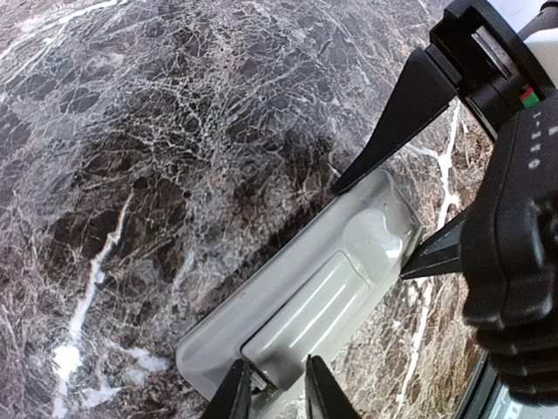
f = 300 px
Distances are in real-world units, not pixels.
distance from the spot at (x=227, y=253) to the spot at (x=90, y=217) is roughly 2.4in
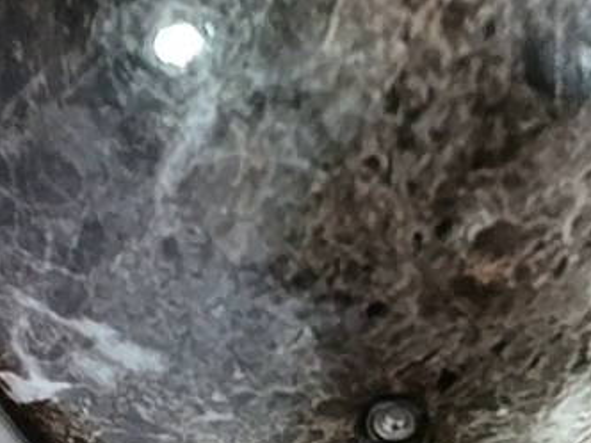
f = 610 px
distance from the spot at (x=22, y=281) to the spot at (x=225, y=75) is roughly 2.0in
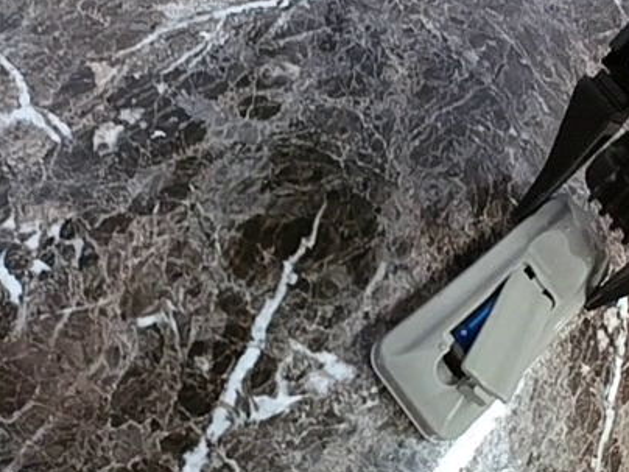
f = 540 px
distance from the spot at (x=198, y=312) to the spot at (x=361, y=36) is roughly 6.7in
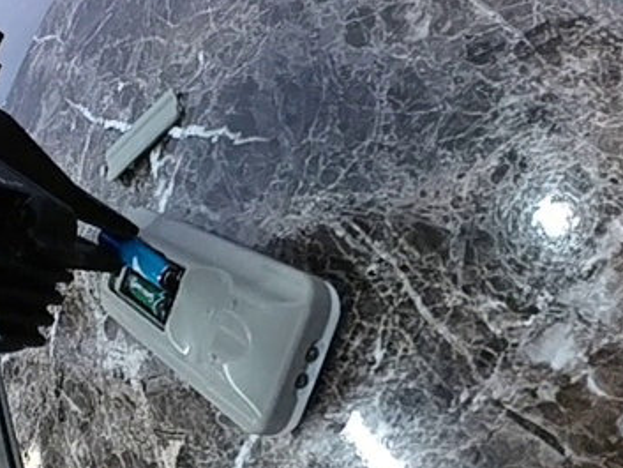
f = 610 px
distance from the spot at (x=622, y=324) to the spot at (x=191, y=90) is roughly 8.9in
